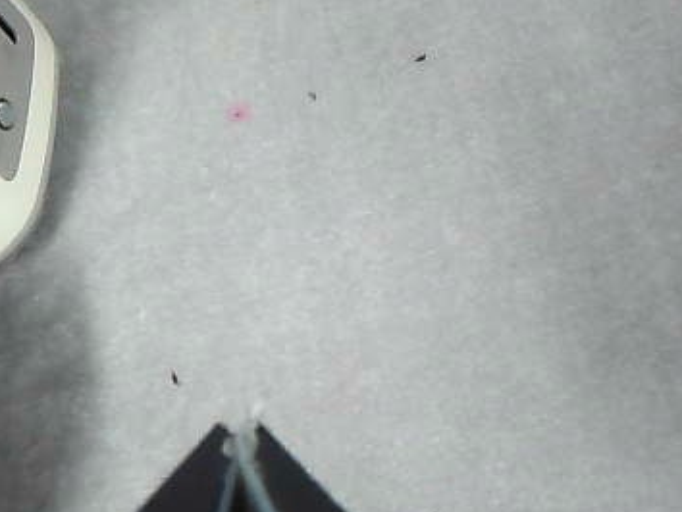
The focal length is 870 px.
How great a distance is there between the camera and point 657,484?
32.2 centimetres

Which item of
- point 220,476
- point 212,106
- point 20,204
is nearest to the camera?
point 220,476

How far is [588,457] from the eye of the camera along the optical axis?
329mm

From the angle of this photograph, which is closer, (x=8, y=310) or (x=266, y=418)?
(x=266, y=418)

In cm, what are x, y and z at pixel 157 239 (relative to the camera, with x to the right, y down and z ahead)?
(-8.5, -0.8, 39.7)

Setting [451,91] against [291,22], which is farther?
[291,22]

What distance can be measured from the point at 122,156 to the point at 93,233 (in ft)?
0.14

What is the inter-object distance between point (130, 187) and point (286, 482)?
323 millimetres

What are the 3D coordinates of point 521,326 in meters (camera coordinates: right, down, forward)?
(0.071, 0.028, 0.351)

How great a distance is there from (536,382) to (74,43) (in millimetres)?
289

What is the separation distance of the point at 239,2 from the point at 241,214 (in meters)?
0.12

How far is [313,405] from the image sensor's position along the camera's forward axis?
355 mm

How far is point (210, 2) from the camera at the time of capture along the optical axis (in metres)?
0.44

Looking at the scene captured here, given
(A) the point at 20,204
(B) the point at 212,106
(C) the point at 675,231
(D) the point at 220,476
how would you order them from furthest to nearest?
(B) the point at 212,106 > (A) the point at 20,204 > (C) the point at 675,231 > (D) the point at 220,476

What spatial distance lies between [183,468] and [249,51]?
342 mm

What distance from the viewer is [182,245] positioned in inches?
15.48

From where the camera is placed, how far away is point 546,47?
39.4cm

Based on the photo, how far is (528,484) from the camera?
33.0cm

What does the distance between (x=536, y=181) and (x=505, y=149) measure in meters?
0.02

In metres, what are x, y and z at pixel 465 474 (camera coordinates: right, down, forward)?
(0.047, 0.083, 0.335)

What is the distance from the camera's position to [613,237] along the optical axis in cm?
35.8

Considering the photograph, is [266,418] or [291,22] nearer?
[266,418]

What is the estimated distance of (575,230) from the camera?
36.1cm
